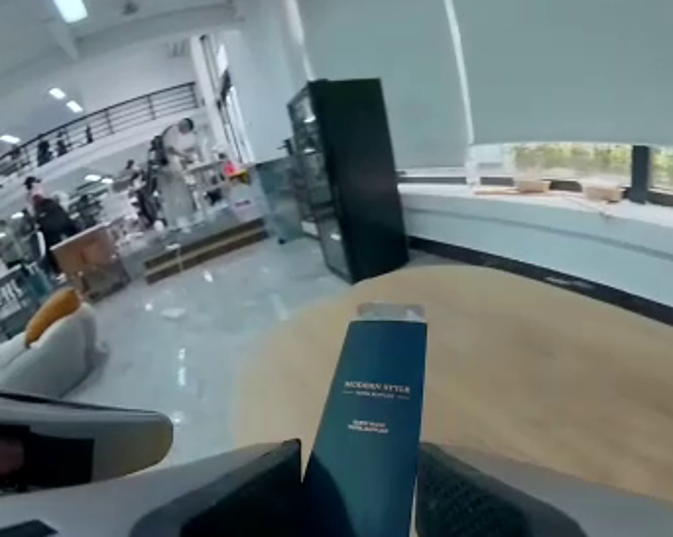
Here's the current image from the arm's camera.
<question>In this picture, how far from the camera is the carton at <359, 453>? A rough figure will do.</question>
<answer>The carton at <359, 453> has a depth from the camera of 0.1m.</answer>
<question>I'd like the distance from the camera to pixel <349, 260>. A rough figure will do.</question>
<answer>The camera sees pixel <349, 260> at a depth of 1.6m.</answer>
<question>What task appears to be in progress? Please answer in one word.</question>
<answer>Grasping</answer>
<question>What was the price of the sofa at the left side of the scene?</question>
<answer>The price of the sofa cannot be determined from the photo.</answer>
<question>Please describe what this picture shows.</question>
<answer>A gripper holds a dark teal printed packet over a round wooden table in a bright, spacious indoor area with a tall black cabinet, windows with blinds, and people in the background.</answer>
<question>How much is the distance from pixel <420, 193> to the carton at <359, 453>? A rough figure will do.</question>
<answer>The carton at <359, 453> lies at a distance from pixel <420, 193> of about 1.8m.</answer>
